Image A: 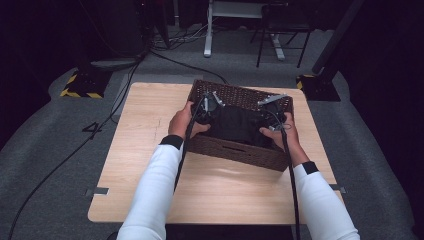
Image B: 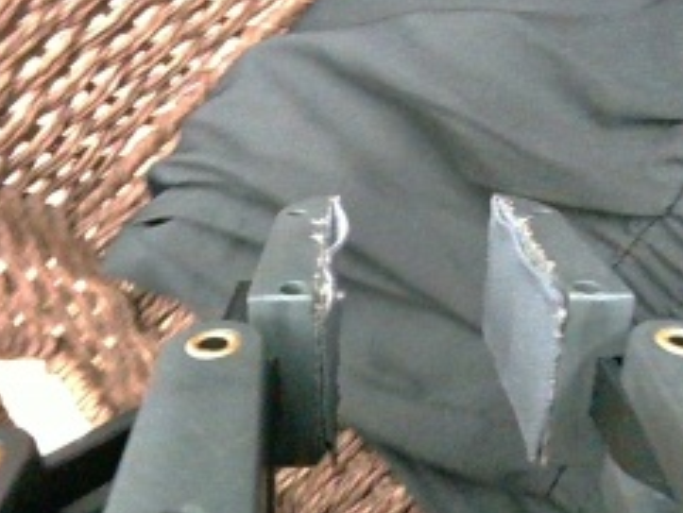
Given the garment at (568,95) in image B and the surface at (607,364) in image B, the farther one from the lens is the garment at (568,95) in image B.
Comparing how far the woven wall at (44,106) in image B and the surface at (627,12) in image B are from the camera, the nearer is the surface at (627,12) in image B.
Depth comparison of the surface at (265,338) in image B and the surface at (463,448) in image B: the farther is the surface at (463,448) in image B.
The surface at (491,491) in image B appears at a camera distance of 6.3 inches.
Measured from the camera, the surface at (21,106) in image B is 8.3 inches away.
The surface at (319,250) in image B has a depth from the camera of 3.7 inches.
